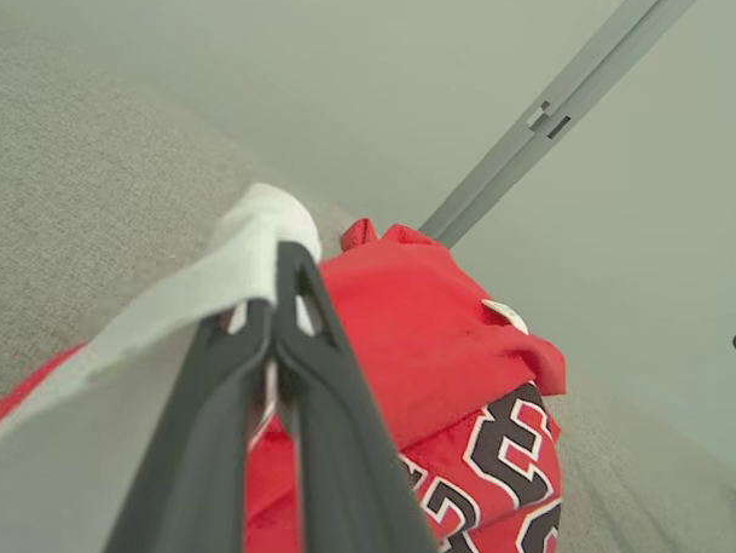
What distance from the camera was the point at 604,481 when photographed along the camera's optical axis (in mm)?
411

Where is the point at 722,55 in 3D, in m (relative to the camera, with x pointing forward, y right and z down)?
(0.731, 0.400, -0.255)

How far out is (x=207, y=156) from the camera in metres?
0.391

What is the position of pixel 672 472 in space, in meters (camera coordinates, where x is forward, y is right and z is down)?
(0.504, 0.226, 0.147)

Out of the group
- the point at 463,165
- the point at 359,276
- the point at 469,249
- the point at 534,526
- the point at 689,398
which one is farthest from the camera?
the point at 689,398

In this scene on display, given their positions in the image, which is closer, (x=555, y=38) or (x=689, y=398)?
(x=555, y=38)

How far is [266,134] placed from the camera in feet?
2.420

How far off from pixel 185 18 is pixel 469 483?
2.017 feet

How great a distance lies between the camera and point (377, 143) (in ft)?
2.479

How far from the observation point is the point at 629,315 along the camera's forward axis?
3.076 ft

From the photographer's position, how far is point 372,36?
68.1 centimetres

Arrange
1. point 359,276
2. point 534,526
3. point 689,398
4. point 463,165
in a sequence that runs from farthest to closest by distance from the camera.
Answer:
point 689,398 → point 463,165 → point 359,276 → point 534,526

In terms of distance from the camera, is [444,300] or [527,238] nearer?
[444,300]

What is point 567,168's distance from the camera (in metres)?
0.803

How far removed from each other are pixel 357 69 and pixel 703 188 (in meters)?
0.468

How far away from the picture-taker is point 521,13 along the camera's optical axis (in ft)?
2.232

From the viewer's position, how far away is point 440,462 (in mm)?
244

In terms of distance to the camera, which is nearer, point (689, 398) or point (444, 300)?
point (444, 300)

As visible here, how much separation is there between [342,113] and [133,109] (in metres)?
0.388

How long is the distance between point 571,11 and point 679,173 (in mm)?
265

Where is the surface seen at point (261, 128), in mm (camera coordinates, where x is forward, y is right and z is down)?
(734, -134, -189)

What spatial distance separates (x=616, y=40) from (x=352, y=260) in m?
0.531

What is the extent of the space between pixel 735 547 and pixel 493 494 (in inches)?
13.09
